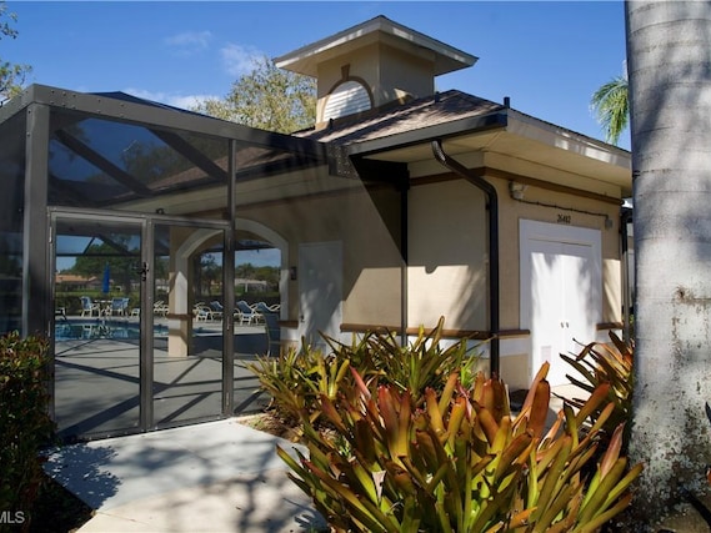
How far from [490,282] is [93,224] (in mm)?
4834

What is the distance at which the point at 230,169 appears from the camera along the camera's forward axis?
22.0 feet

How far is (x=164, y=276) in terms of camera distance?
242 inches

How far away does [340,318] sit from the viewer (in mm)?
9013

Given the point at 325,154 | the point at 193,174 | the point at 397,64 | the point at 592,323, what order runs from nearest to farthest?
the point at 193,174, the point at 325,154, the point at 592,323, the point at 397,64

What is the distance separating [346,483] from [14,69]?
23.4m

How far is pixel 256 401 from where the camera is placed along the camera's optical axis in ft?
23.4

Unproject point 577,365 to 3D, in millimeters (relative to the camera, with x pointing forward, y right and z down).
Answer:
(3859, 1432, 636)

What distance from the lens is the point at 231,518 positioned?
386cm

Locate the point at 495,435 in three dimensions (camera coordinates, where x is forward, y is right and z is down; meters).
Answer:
(2.57, 0.60, 0.73)

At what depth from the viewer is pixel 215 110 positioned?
27.7m

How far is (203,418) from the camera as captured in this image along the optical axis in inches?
253

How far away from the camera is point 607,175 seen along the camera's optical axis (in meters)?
9.72

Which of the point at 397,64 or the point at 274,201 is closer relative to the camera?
the point at 274,201

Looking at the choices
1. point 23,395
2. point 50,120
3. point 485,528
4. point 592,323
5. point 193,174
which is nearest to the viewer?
point 485,528

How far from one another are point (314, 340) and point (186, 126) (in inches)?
159

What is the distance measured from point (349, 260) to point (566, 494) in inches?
258

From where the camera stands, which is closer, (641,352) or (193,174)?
(641,352)

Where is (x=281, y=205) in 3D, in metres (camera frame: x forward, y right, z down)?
(8.35, -1.05, -0.87)

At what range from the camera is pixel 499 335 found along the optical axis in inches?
306

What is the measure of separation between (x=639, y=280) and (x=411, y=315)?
588cm

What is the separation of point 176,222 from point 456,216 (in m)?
3.82

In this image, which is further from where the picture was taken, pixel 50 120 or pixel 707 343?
pixel 50 120
